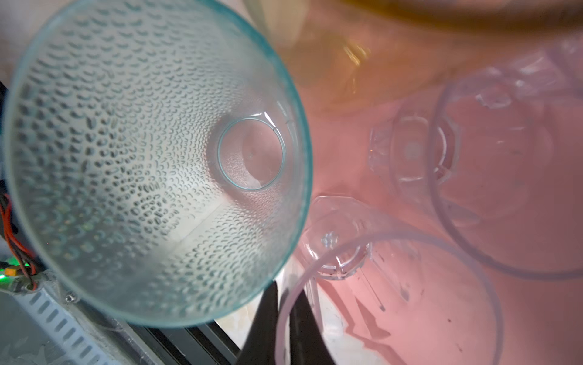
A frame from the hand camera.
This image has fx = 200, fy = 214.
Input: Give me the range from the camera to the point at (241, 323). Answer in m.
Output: 0.181m
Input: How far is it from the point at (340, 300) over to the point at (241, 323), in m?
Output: 0.089m
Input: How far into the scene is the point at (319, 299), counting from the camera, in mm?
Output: 167mm
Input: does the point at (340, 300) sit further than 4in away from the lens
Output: yep
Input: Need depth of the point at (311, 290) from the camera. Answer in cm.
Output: 16.5cm
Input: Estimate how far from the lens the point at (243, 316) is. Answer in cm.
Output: 18.0cm
